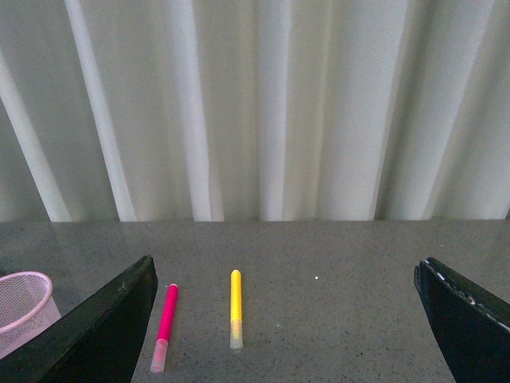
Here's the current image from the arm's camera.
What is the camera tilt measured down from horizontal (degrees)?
Approximately 27 degrees

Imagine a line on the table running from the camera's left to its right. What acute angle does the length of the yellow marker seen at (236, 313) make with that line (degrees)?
Approximately 88 degrees

